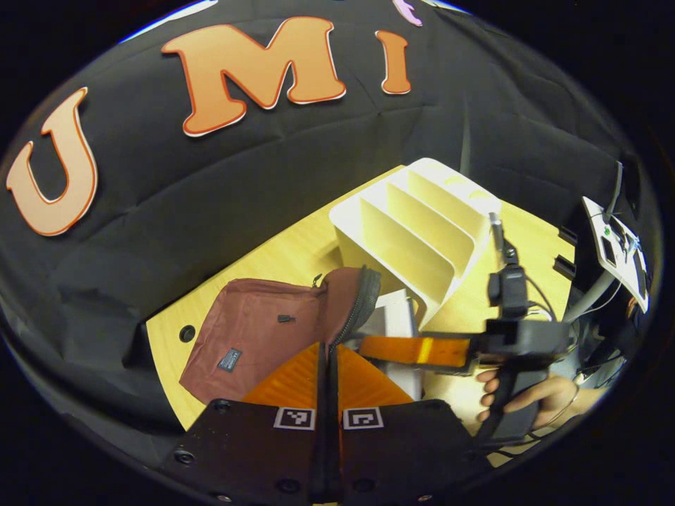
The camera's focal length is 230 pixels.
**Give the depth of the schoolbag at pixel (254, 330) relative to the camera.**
Roughly 14.4 in from the viewpoint.

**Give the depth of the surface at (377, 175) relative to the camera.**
Roughly 30.8 in from the viewpoint.

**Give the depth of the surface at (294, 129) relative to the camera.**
Roughly 17.2 in from the viewpoint.

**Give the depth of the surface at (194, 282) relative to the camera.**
Roughly 21.0 in from the viewpoint.

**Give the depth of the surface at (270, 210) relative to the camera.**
Roughly 22.2 in from the viewpoint.

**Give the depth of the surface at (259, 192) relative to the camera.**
Roughly 19.6 in from the viewpoint.

